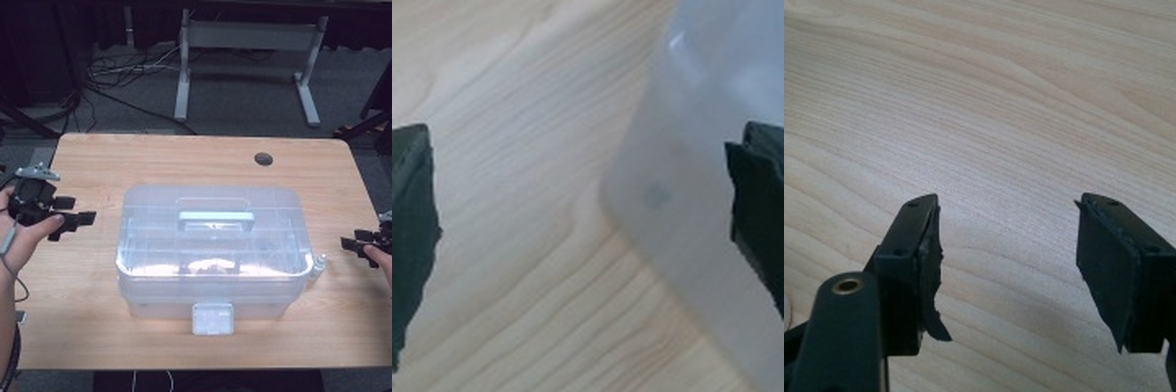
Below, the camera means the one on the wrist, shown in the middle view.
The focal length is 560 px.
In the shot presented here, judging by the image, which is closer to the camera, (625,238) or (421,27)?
(625,238)

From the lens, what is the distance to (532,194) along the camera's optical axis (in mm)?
267

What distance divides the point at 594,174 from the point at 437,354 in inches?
4.40

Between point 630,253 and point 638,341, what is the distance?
0.040m

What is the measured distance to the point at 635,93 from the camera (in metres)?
0.304

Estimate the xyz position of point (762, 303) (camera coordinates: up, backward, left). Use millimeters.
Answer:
(-50, -271, -81)

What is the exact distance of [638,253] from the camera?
0.875 feet

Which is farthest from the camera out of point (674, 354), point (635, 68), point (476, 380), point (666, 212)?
point (635, 68)

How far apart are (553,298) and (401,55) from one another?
146mm

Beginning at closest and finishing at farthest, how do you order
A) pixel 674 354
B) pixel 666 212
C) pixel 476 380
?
pixel 476 380
pixel 674 354
pixel 666 212

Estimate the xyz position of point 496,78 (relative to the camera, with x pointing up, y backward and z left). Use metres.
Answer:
(0.061, -0.288, 0.048)

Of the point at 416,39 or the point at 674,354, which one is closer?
the point at 674,354

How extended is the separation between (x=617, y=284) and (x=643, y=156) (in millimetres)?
68

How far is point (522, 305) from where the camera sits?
24.6 centimetres

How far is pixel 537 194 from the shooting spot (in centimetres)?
26.8

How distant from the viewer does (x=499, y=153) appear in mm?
272

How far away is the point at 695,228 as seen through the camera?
27.8cm

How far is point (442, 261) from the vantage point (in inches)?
9.67

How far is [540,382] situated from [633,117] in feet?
0.463

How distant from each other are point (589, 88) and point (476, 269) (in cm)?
11.5

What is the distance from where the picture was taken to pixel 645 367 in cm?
24.7

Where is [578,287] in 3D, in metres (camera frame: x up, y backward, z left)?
(-0.041, -0.254, 0.005)

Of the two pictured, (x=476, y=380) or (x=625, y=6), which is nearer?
(x=476, y=380)
